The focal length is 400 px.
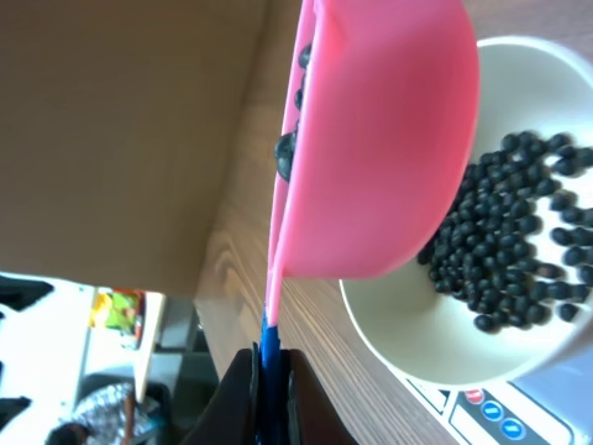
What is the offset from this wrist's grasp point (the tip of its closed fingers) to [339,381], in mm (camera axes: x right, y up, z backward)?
(50, -131, -325)

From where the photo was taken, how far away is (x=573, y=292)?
19.6 cm

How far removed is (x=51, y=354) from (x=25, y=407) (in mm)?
2626

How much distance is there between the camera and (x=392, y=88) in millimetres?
71

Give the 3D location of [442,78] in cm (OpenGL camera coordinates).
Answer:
(2.7, 2.7, -7.5)

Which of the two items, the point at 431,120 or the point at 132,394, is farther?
the point at 132,394

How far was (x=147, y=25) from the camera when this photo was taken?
0.799 metres

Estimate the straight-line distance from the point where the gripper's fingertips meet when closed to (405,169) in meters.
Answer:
0.055

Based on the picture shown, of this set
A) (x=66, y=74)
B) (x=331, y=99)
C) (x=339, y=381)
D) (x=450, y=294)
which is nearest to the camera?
(x=331, y=99)

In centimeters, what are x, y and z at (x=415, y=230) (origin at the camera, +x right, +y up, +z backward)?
(2.4, -0.2, -8.3)

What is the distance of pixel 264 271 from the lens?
0.640 meters

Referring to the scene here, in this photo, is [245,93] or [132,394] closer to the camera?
[245,93]

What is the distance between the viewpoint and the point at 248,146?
2.683 feet

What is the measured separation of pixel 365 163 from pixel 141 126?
2.865 feet

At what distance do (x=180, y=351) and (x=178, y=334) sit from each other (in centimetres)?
12.9

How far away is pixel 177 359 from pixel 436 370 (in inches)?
102.11

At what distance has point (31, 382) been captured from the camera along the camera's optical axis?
7.986 ft

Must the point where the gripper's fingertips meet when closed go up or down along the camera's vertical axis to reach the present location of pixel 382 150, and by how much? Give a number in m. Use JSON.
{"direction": "up", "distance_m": 0.048}

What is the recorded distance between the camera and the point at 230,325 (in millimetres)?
749

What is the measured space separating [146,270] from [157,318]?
1.270m

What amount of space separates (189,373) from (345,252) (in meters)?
2.774

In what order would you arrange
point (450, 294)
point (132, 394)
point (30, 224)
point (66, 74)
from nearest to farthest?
point (450, 294), point (66, 74), point (30, 224), point (132, 394)

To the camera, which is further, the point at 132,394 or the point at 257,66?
the point at 132,394

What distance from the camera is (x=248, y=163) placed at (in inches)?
31.51

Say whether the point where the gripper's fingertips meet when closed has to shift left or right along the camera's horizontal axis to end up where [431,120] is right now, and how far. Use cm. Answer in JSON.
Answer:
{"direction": "right", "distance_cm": 3.1}

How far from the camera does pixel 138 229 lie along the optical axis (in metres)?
0.919

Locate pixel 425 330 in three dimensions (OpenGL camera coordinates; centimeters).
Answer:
(7.6, -6.4, -24.0)
